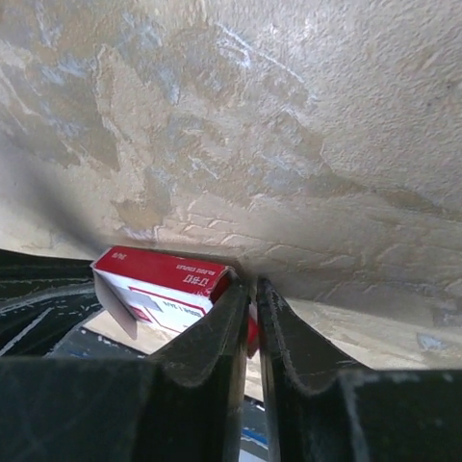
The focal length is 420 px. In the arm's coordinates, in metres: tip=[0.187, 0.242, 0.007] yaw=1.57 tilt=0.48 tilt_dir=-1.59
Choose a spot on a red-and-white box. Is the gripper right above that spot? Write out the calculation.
Red-and-white box: at (168, 288)
Where the gripper would land: (259, 293)
Error right in the picture ≈ -0.028 m
Error up in the picture ≈ 0.006 m
Picture right, in the arm's axes = (cos(yaw), sin(yaw)) = (cos(1.57), sin(1.57)) = (0.001, 1.000)
Picture up, in the arm's axes = (-sin(yaw), cos(yaw)) = (-1.000, 0.001)
Move = error right × picture right + error up × picture up = -0.028 × (0.001, 1.000) + 0.006 × (-1.000, 0.001) = (-0.006, -0.028) m
Goal = tip + move = (0.187, 0.242) + (-0.006, -0.028) = (0.181, 0.214) m
Distance to move = √((-0.006)² + (-0.028)²) = 0.029 m
Lined up (within 0.02 m)? 0.029 ≥ 0.02, so no
